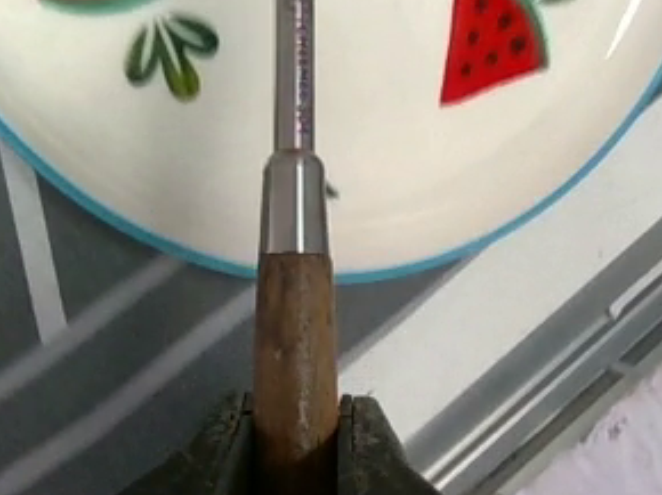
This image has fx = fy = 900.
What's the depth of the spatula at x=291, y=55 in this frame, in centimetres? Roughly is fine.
14
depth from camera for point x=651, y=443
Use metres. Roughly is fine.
0.30
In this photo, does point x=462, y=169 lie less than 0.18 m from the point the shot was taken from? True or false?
False
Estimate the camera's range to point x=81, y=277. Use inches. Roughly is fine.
8
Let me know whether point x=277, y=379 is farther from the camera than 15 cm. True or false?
False
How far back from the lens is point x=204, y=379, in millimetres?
226
